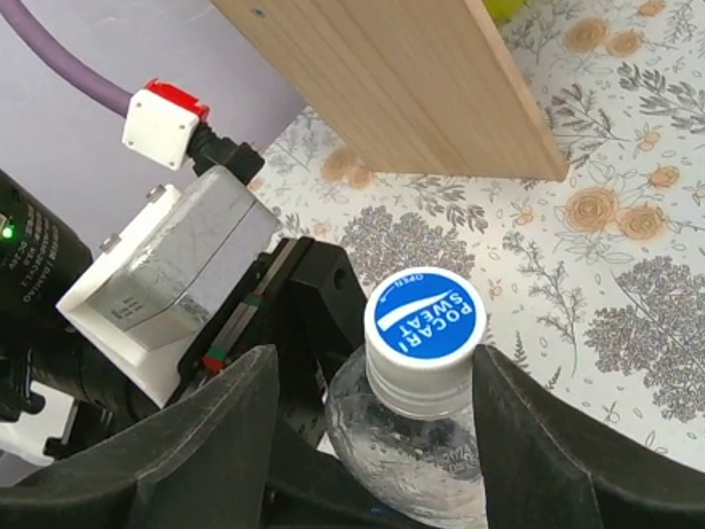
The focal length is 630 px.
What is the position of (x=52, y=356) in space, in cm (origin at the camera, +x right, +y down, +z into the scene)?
(-11.6, 3.6, 24.7)

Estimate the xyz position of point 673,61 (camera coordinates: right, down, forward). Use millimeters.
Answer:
(253, -160, 487)

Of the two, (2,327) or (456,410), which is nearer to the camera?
(456,410)

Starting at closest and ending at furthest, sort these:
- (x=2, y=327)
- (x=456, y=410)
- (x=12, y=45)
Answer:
(x=456, y=410) < (x=2, y=327) < (x=12, y=45)

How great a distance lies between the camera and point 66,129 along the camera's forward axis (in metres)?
0.662

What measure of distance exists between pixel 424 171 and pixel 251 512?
1.594ft

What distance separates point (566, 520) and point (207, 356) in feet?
0.488

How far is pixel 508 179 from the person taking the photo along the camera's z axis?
0.526m

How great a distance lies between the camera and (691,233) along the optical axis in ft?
1.369

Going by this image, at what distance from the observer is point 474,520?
0.212m

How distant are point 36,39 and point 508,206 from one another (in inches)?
15.50

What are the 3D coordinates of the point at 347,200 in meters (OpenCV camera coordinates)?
(-0.004, -0.063, 0.629)

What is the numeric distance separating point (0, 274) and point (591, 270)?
37.4 cm

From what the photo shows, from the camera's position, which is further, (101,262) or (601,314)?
(601,314)

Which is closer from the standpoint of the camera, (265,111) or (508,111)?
(508,111)

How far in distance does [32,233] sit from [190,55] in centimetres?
52.3

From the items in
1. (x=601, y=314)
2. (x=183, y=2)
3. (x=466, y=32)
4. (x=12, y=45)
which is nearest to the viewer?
(x=466, y=32)

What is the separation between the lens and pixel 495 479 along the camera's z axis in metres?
0.115

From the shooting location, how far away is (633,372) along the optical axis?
0.397m

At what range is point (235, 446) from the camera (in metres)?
0.107

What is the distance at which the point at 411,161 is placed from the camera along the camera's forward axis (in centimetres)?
57.2

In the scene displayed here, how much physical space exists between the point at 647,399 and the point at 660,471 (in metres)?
0.348

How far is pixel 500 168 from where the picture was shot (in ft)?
1.697
